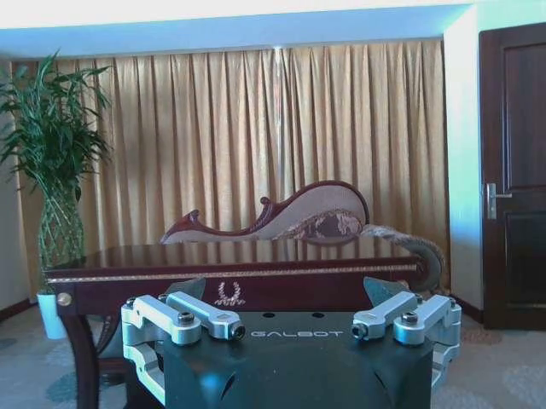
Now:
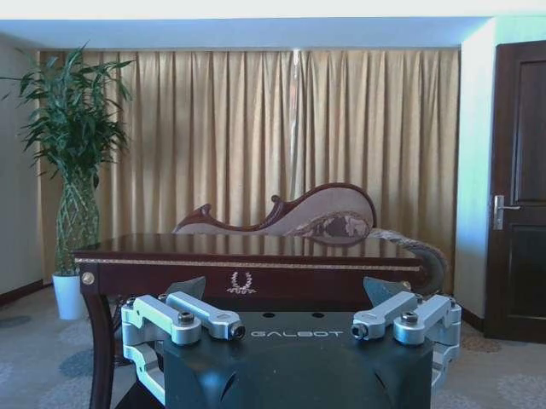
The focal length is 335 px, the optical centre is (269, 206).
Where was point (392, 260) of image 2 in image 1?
[387, 259]
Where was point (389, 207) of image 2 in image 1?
[381, 202]
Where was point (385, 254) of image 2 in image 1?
[379, 252]
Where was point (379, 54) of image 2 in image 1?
[361, 47]
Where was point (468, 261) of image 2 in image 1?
[464, 252]
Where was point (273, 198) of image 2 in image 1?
[262, 200]
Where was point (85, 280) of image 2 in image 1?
[61, 301]
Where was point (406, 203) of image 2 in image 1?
[398, 197]
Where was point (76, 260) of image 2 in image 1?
[49, 280]
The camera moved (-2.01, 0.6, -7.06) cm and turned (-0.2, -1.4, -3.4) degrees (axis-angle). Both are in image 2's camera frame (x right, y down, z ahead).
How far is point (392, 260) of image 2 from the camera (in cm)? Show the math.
In image 1: (387, 259)
Lens distortion: small
Without the rotation = (387, 259) rotated by (0.2, 1.4, 3.4) degrees = (393, 265)
Parallax in y = 265 - 260 = 5 px, too small to triangulate
Estimated depth ≈ 110.0 cm
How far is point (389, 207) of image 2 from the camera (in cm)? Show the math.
In image 1: (381, 202)
Lens distortion: small
Without the rotation = (381, 202) rotated by (0.2, 1.4, 3.4) degrees = (390, 208)
Parallax in x = 390 - 389 = 1 px, too small to triangulate
Estimated depth ≈ 324.1 cm
